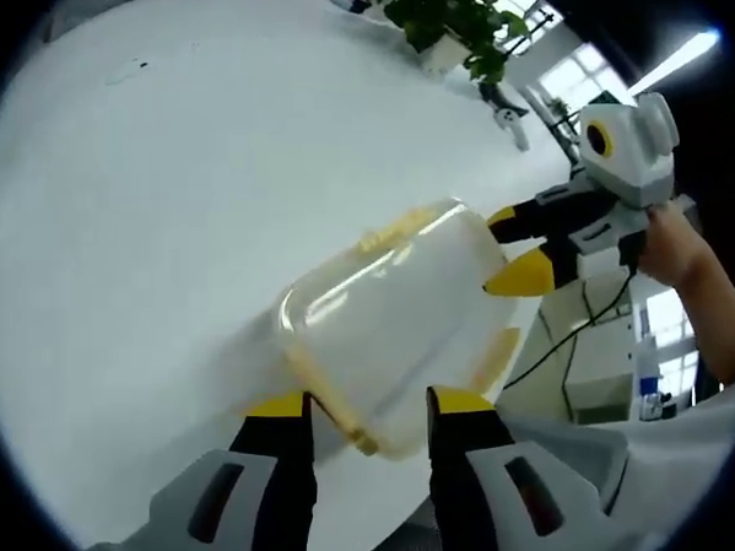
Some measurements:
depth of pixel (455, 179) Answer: Roughly 0.336 m from the viewpoint.
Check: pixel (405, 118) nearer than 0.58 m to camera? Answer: Yes.
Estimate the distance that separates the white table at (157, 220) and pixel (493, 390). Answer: Close to 0.365 m.
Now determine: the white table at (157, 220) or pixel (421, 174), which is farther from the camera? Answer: Pixel (421, 174) sits farther back.
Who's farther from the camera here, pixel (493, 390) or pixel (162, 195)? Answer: Probably pixel (493, 390).
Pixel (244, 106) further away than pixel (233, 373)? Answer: Yes.
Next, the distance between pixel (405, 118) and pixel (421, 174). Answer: They're about 0.112 m apart.
